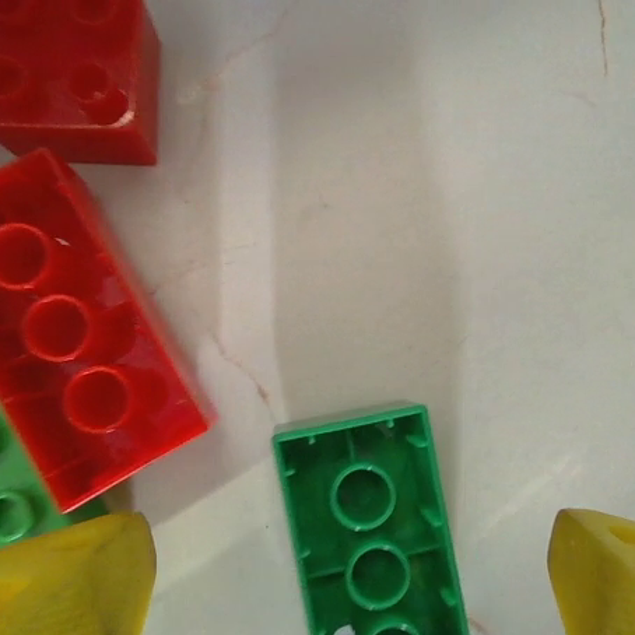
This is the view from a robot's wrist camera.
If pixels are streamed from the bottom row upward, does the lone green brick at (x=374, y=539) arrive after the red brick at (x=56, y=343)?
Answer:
no
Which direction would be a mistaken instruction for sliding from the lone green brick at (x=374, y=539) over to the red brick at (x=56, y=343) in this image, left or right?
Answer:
right
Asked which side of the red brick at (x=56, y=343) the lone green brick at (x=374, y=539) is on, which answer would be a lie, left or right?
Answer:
left
